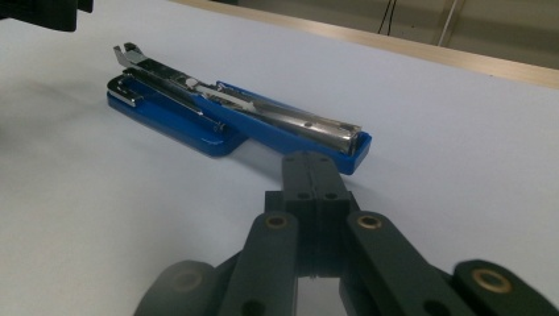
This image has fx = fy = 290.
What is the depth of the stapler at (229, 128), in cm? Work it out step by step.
Real size: about 4.5 cm
Edges: (220, 155), (244, 90)
Size in the image = sqrt((244 - 220)^2 + (155 - 90)^2) = 69 px
Distance from the camera = focal length * real size / size in the image = 290 * 4.5 / 69 = 18.9 cm
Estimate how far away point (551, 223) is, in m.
0.146
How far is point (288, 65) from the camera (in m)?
0.284
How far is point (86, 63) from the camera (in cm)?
29.6
